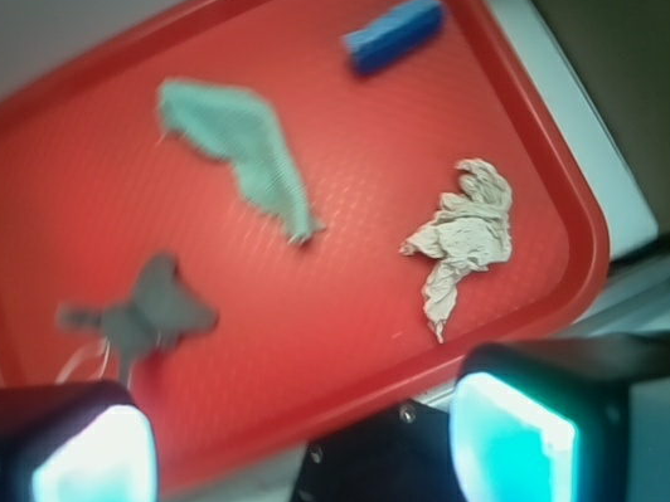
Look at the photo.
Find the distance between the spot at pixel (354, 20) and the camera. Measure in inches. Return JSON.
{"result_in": 11.5}
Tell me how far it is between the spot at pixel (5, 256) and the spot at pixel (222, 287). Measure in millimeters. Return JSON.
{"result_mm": 169}
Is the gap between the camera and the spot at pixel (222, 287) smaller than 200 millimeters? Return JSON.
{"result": false}
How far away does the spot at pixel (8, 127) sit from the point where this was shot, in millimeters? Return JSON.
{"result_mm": 288}
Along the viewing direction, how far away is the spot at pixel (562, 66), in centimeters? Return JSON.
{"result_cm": 29.2}
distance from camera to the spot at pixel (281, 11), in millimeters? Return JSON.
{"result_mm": 294}
